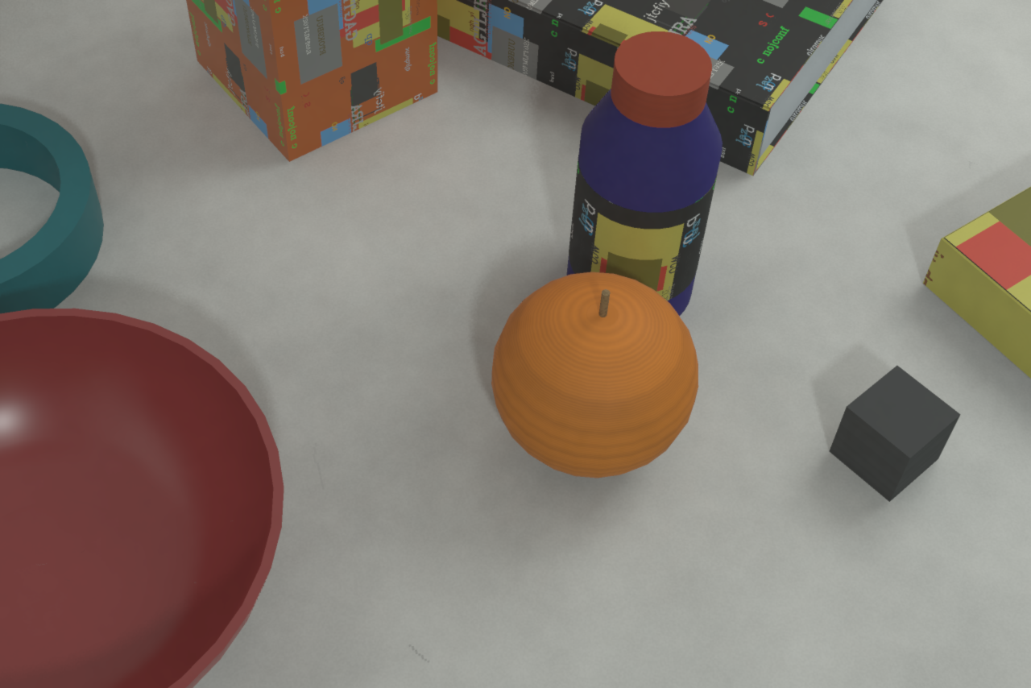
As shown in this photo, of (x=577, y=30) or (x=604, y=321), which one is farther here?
(x=577, y=30)

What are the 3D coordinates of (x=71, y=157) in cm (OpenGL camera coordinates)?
(-16.1, 6.8, -50.3)

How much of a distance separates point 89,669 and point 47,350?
0.102 m

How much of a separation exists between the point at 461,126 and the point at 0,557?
0.242 meters

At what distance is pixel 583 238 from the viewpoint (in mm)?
470

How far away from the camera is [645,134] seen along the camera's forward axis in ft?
1.408

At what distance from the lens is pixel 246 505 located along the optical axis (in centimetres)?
41.5

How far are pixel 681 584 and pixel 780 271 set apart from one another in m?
0.139

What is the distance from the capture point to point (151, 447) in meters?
0.441

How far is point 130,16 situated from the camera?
1.934 ft

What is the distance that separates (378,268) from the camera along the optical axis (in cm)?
50.7

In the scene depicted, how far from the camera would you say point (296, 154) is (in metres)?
0.538

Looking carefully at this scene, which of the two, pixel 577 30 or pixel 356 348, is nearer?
pixel 356 348

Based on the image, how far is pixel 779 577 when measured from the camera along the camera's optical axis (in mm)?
434

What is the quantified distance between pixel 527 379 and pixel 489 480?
0.163ft

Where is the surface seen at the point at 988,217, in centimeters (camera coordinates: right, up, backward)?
(17.0, 4.6, -49.9)

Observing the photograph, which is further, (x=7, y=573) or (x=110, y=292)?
(x=110, y=292)

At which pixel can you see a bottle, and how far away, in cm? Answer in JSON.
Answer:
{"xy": [647, 168], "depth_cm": 43.4}
